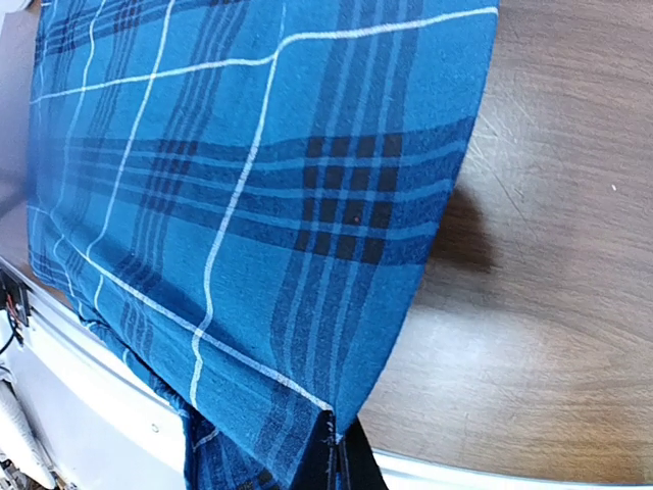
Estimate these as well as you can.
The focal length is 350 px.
**Question:** Does the spot at pixel column 503, row 13 fall at a range of less than 0.2 m from the camera?
**Answer:** Yes.

**Question:** Estimate the camera's range to the spot at pixel column 149, row 79. Reply in plain English.
**Answer:** The spot at pixel column 149, row 79 sits 0.193 m from the camera.

**Question:** please estimate depth for the spot at pixel column 521, row 153
Reply in plain English.
**Answer:** The picture puts the spot at pixel column 521, row 153 at a depth of 0.133 m.

**Question:** What is the depth value of the spot at pixel column 350, row 136? Reply in plain English.
**Answer:** The spot at pixel column 350, row 136 is at a depth of 0.140 m.

